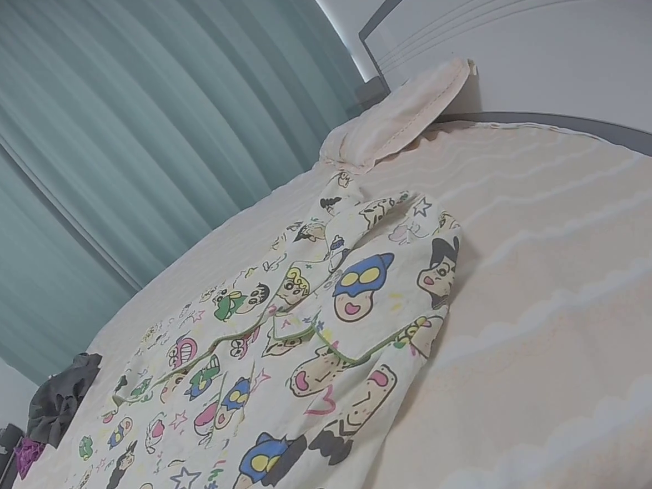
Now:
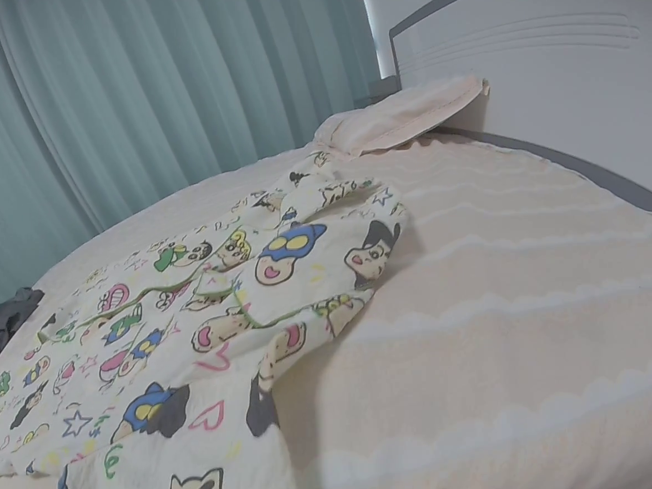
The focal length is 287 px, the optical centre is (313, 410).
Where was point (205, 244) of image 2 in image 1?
[262, 287]
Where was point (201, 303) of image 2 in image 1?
[282, 347]
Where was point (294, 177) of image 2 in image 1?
[324, 204]
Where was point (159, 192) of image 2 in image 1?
[185, 241]
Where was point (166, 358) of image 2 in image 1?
[266, 406]
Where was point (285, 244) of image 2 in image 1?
[358, 278]
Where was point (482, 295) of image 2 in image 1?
[551, 291]
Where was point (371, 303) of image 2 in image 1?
[449, 319]
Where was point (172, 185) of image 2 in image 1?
[196, 232]
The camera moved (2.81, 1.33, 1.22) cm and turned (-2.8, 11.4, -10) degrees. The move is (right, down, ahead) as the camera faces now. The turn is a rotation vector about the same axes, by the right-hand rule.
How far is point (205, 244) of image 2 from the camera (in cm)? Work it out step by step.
In image 1: (262, 287)
Lens distortion: too large to triangulate
Depth by eye ≈ 30.2 cm
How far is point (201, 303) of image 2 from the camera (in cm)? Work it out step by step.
In image 1: (282, 347)
Lens distortion: too large to triangulate
Depth by eye ≈ 21.7 cm
